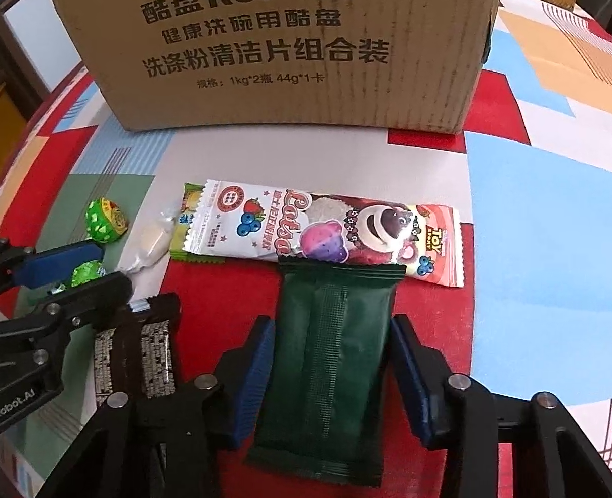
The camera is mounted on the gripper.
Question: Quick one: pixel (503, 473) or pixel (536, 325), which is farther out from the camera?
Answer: Pixel (536, 325)

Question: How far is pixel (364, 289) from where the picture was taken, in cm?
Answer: 11.9 cm

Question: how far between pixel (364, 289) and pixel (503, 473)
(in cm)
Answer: 10.7 cm

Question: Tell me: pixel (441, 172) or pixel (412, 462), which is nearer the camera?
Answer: Pixel (412, 462)

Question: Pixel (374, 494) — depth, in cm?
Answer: 9.5 cm

